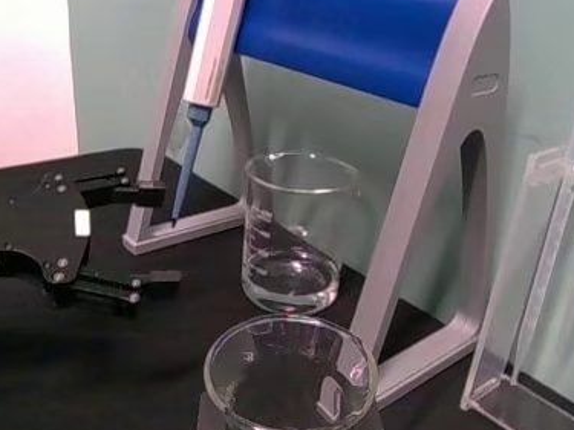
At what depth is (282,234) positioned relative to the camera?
0.472 metres

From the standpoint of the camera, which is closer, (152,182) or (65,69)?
(152,182)

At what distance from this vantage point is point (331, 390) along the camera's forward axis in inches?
6.93

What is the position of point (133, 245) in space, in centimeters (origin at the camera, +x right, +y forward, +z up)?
(-14.6, 56.6, -2.9)

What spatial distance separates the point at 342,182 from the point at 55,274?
0.264 m

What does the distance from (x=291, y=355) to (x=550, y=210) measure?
26.3 centimetres

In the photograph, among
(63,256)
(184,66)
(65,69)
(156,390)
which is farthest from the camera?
(65,69)

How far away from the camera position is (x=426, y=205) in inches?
14.08

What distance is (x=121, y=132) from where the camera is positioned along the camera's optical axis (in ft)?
3.017

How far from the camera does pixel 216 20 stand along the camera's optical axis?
0.460 m

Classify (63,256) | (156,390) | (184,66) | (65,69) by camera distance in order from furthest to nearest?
1. (65,69)
2. (184,66)
3. (156,390)
4. (63,256)

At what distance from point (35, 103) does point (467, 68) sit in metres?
0.852

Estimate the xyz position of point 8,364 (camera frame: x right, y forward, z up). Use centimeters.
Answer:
(-19.7, 41.4, -10.6)

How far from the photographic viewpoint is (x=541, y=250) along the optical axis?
1.304 feet

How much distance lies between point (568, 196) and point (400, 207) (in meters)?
0.097

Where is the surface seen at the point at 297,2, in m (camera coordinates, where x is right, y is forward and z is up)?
(0.007, 0.432, 0.152)

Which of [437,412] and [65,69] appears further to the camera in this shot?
[65,69]

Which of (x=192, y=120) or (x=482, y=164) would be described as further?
(x=192, y=120)

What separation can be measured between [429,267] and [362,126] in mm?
137

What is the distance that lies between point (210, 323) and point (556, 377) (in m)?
0.262

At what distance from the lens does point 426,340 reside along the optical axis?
0.465 meters

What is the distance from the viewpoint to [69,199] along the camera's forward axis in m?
0.357

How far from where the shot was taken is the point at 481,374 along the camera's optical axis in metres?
0.419
